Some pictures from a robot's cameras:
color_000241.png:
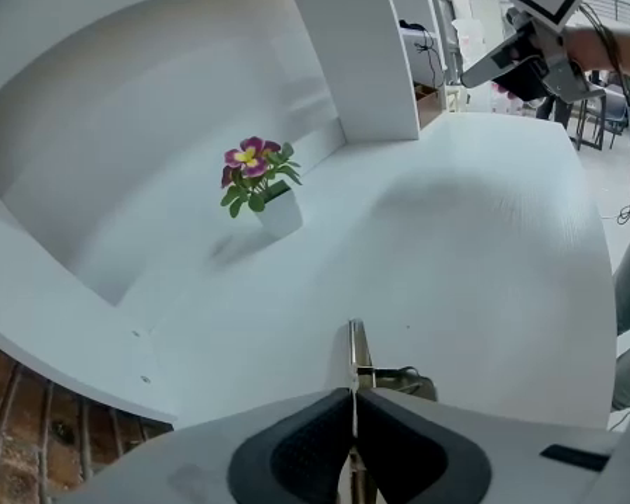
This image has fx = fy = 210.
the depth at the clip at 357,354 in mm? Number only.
161

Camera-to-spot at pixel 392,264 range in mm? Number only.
220

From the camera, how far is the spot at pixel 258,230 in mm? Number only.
402

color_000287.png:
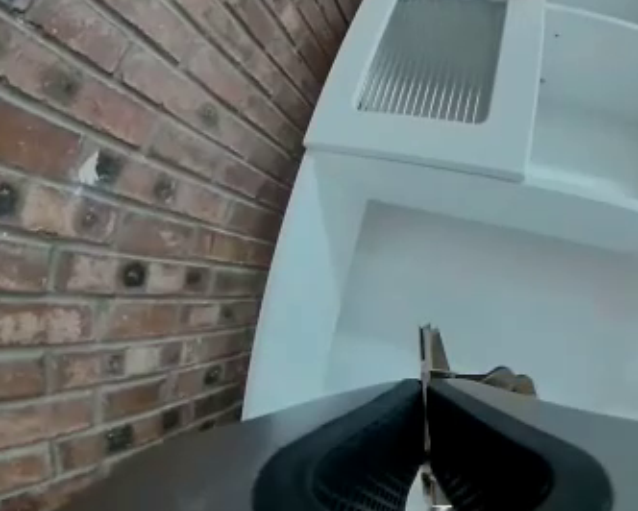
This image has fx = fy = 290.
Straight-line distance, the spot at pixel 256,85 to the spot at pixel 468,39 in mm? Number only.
329

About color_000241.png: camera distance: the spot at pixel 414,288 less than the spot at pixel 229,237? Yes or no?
Yes.

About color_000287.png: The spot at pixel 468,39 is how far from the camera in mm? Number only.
304

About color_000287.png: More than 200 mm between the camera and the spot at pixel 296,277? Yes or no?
Yes.

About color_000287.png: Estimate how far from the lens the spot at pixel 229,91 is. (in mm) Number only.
405

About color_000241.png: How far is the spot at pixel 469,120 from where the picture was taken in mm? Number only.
459

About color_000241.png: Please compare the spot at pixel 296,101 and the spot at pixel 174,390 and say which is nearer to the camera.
spot at pixel 174,390

